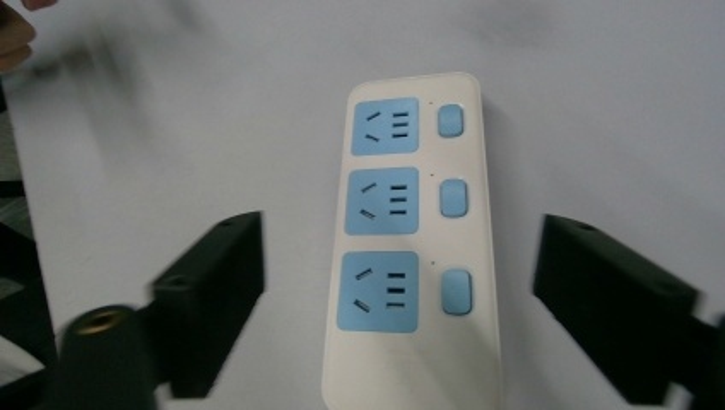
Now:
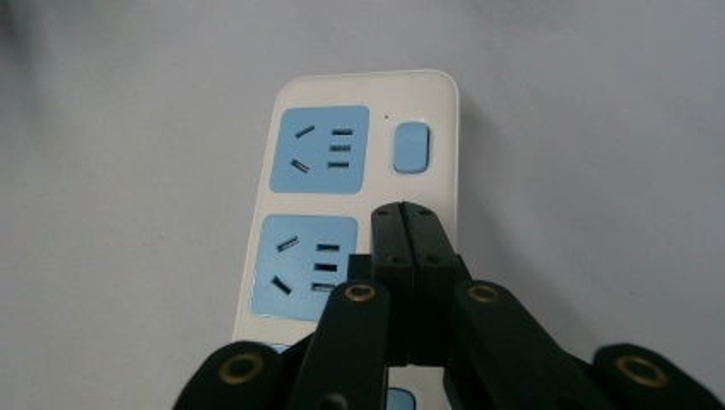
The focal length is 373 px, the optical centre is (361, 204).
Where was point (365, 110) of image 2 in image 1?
[415, 99]
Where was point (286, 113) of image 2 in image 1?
[358, 105]
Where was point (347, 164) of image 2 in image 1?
[406, 134]
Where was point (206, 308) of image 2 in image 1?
[296, 253]
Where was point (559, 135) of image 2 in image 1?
[551, 116]
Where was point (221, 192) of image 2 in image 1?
[300, 171]
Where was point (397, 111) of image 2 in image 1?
[438, 99]
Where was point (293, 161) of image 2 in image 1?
[366, 135]
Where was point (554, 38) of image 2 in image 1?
[541, 52]
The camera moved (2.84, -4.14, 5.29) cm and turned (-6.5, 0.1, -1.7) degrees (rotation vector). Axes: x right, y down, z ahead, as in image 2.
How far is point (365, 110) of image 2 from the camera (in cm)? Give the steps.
In image 1: (415, 99)
Lens distortion: small
Corrected for the turn = (415, 99) rotated by (6.5, -0.1, 1.7) degrees = (420, 53)
Shift in y = 53 - 110 = -57 px
Pixels from centre = 53 - 204 = -151 px
Depth = (focal length * move down - pixels from centre * move ahead) / shift = (373 * (-4.14) - (-151) * 5.29) / (-57) = (-1544.22 - (-798.79)) / (-57) = -745.43 / (-57) = 13.1 cm
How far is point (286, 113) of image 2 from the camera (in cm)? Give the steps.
In image 1: (358, 105)
Lens distortion: small
Corrected for the turn = (358, 105) rotated by (6.5, -0.1, 1.7) degrees = (361, 58)
Shift in x = 361 - 286 = 75 px
Pixels from centre = 361 - 361 = 0 px
Depth = (focal length * move right - pixels from centre * move ahead) / shift = (373 * 2.84 - 0 * 5.29) / 75 = (1059.32 - 0) / 75 = 1059.32 / 75 = 14.1 cm
